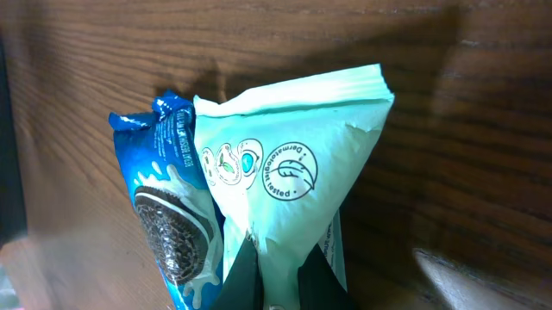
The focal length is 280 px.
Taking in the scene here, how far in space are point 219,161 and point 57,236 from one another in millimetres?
370

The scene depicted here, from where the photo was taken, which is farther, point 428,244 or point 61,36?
point 61,36

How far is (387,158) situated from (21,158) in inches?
19.63

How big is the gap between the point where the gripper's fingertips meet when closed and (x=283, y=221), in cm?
2.5

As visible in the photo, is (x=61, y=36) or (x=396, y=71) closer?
(x=396, y=71)

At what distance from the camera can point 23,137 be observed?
36.5 cm

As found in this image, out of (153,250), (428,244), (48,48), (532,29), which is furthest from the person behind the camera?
(48,48)

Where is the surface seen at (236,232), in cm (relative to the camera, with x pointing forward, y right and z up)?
(9.4, -1.2, -2.6)

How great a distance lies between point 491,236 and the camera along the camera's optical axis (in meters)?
0.08

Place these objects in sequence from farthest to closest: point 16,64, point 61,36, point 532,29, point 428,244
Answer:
point 16,64
point 61,36
point 428,244
point 532,29

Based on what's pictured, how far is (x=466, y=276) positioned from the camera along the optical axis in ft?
0.27

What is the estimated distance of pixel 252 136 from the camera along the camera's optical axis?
90 millimetres

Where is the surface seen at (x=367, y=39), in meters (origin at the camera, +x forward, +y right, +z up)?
(0.087, 0.029, 0.036)

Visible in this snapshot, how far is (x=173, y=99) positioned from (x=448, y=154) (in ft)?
0.37

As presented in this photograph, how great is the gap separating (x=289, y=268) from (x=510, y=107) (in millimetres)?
69

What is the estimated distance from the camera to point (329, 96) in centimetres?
8.6

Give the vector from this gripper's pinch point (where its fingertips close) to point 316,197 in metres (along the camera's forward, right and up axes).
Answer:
(-0.019, 0.012, 0.023)

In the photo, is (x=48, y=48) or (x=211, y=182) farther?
(x=48, y=48)

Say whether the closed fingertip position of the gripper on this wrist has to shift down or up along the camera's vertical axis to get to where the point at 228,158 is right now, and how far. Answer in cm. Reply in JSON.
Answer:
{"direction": "up", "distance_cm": 3.3}

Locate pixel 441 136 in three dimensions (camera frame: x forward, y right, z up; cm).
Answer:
(7.9, 4.8, 0.5)

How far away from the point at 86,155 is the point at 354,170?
0.25 m

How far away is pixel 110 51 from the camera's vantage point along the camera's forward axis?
18.5 centimetres

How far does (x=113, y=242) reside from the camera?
0.784ft

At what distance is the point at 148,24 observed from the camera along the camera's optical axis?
15.5 centimetres

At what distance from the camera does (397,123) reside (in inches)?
3.39

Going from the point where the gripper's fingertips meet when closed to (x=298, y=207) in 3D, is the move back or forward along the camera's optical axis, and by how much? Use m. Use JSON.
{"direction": "back", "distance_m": 0.018}

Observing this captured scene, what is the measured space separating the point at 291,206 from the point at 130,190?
0.282ft
